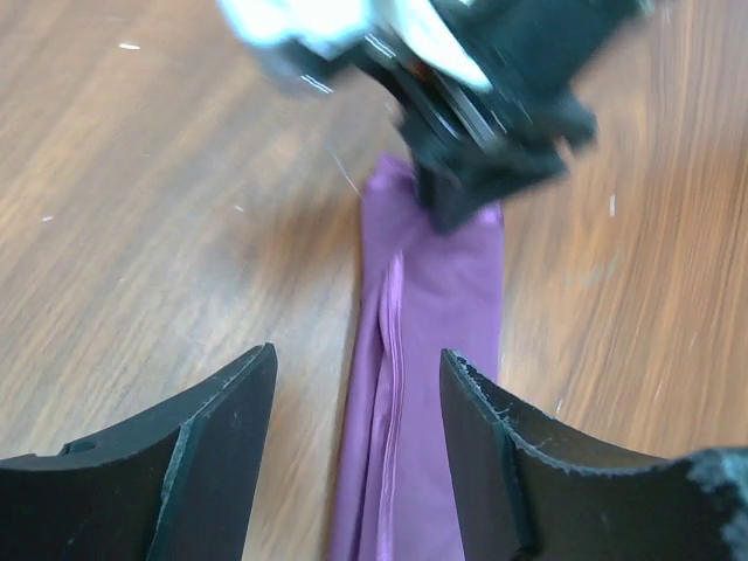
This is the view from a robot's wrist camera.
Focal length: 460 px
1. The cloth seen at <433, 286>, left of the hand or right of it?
right
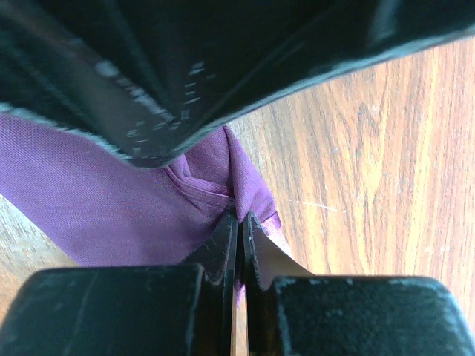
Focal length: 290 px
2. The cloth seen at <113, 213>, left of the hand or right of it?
left
